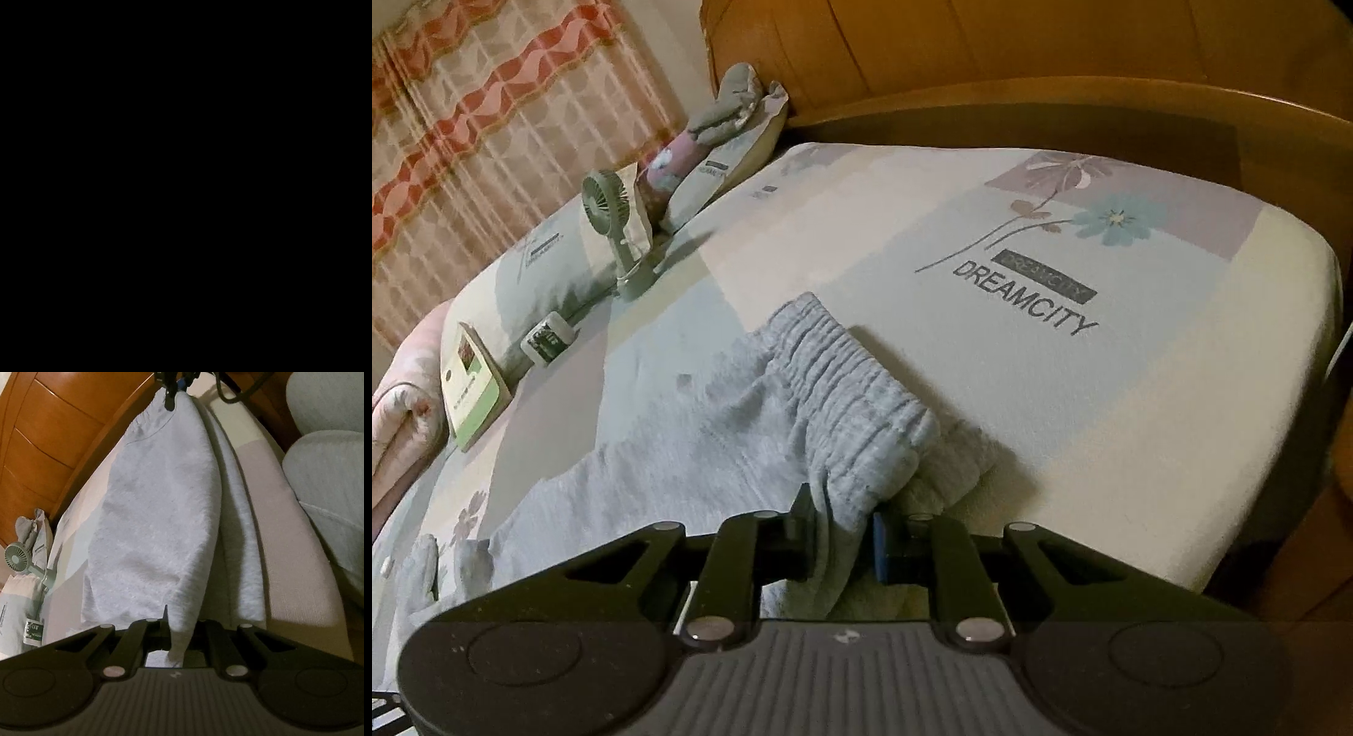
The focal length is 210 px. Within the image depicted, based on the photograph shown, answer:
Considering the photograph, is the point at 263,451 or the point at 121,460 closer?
the point at 263,451

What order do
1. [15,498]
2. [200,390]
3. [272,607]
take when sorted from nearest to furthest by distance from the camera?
1. [272,607]
2. [200,390]
3. [15,498]

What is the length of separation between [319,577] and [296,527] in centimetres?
3.8

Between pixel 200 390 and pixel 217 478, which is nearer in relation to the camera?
pixel 217 478

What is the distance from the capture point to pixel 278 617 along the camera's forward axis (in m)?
0.112

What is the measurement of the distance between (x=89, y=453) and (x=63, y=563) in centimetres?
43.7

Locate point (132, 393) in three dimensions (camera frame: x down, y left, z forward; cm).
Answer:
(-51.1, 14.9, 50.2)

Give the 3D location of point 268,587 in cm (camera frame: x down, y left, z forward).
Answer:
(2.1, -5.5, 12.3)

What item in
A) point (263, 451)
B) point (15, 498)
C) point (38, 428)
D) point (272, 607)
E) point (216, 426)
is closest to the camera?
point (272, 607)

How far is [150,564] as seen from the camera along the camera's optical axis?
0.666 feet

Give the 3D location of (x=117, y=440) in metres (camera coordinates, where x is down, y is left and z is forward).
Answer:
(-0.413, 0.230, 0.651)

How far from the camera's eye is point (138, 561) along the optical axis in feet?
0.719

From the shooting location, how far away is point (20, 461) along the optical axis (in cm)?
68.8

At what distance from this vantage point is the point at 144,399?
0.521m

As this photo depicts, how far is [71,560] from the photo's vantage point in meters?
0.501

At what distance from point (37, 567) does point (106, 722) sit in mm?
722

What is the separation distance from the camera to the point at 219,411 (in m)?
0.242

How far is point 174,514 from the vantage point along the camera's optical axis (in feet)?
0.675

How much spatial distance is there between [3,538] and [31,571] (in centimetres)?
109.2

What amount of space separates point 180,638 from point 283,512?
11.1cm

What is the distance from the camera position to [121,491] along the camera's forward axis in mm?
310

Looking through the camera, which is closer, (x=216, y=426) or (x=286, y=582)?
(x=286, y=582)

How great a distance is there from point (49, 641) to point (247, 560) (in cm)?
56.4
